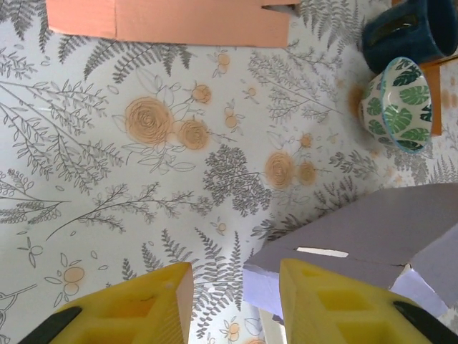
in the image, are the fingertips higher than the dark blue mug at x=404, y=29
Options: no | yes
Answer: no
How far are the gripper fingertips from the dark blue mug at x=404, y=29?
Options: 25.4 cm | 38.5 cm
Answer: 38.5 cm
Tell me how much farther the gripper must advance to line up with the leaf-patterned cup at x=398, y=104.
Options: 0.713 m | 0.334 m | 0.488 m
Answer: 0.334 m
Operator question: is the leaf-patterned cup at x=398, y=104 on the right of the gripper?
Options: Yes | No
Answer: Yes
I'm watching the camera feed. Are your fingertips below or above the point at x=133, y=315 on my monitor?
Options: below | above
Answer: above
